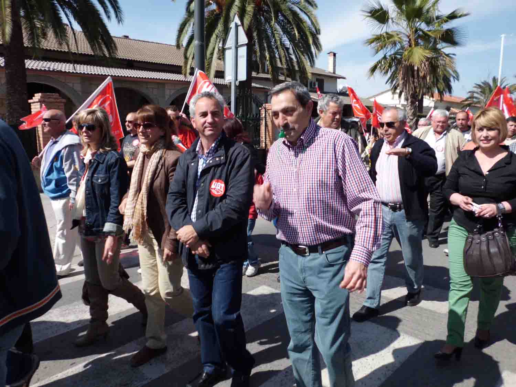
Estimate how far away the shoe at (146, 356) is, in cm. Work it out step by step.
Edge pixels: (130, 365), (166, 346)
True span across the line of sight ≈ 27.4 cm
Span in pixels = √((166 − 130)² + (365 − 346)²) = 41 px
Focal length ≈ 390 px
Depth = focal length × true span ÷ span in pixels = 390 × 27.4 ÷ 41 = 260.6 cm
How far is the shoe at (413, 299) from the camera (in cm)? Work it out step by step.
Edge pixels: (420, 290), (406, 305)
True span across the line of sight ≈ 18.6 cm
Span in pixels = √((420 − 406)² + (305 − 290)²) = 21 px
Depth = focal length × true span ÷ span in pixels = 390 × 18.6 ÷ 21 = 345.4 cm
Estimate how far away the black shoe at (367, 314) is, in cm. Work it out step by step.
Edge pixels: (352, 320), (377, 309)
True span across the line of sight ≈ 22.4 cm
Span in pixels = √((377 − 352)² + (320 − 309)²) = 27 px
Depth = focal length × true span ÷ span in pixels = 390 × 22.4 ÷ 27 = 323.6 cm
